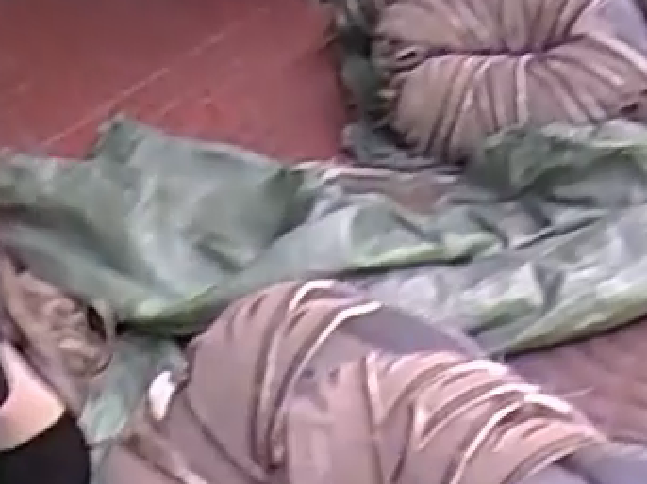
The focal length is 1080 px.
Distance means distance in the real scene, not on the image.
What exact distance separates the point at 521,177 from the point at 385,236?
247 mm

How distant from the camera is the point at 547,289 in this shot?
118.0 centimetres

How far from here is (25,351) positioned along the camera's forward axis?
95.1cm

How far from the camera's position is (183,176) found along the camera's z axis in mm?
1312

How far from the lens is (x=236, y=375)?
2.689 ft

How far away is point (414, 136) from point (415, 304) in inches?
14.97

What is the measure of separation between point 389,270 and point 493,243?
21.5 cm

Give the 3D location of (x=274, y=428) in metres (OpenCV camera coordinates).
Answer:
(-0.036, 0.137, 0.802)

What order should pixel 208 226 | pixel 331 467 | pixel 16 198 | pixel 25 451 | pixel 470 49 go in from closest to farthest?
1. pixel 331 467
2. pixel 25 451
3. pixel 16 198
4. pixel 208 226
5. pixel 470 49

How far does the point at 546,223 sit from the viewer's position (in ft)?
4.38

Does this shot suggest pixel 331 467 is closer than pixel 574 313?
Yes

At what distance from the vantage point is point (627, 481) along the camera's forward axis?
0.79m

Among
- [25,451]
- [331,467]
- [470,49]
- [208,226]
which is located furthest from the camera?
[470,49]

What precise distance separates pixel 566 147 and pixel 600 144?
0.04m

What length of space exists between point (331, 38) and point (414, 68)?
33.7 cm

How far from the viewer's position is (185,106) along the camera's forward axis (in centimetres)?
151.9

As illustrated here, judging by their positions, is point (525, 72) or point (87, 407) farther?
point (525, 72)

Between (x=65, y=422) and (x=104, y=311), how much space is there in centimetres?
13.7

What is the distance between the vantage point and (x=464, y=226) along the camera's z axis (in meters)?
1.38

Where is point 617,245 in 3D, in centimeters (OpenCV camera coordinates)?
(33.4, 0.4, 122.1)

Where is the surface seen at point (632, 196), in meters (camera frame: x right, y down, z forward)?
(0.393, -0.057, 1.366)

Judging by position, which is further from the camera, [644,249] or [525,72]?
[525,72]

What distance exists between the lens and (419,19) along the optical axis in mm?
1424
